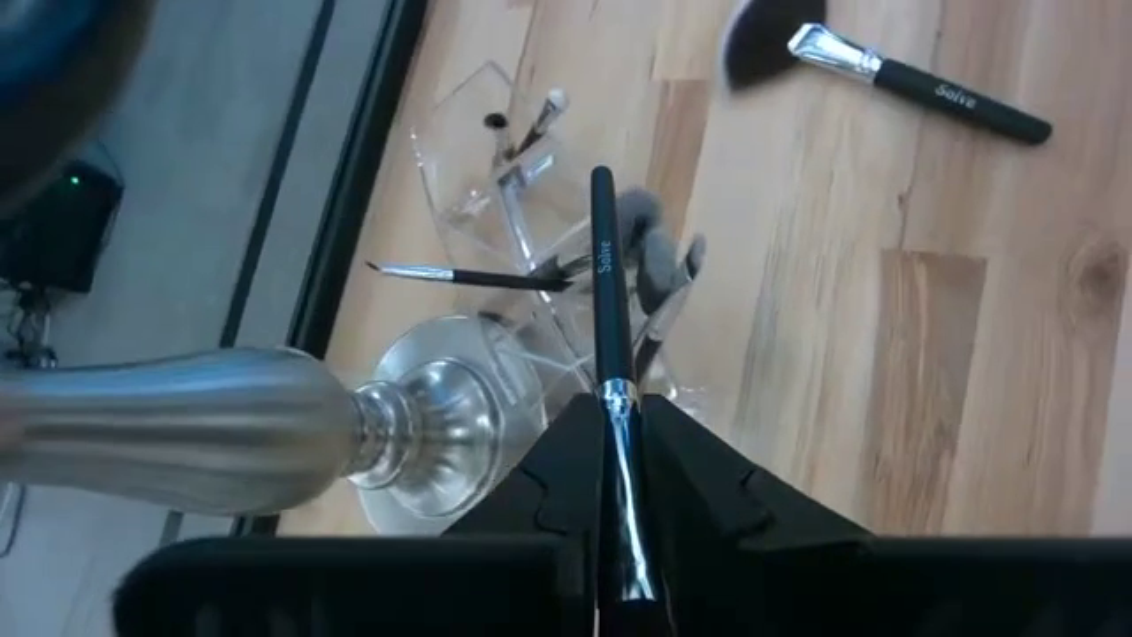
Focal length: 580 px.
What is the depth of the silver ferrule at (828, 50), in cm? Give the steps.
Real span ~ 4.3 cm
Edge pixels: (795, 34), (874, 74)
Span in pixels = sqrt((874 - 795)**2 + (74 - 34)**2) = 89 px
Distance = focal length * real span / span in pixels = 580 * 4.3 / 89 = 28.0 cm
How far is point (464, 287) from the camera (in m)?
0.34
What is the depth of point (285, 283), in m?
1.85
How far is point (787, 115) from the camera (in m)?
0.28
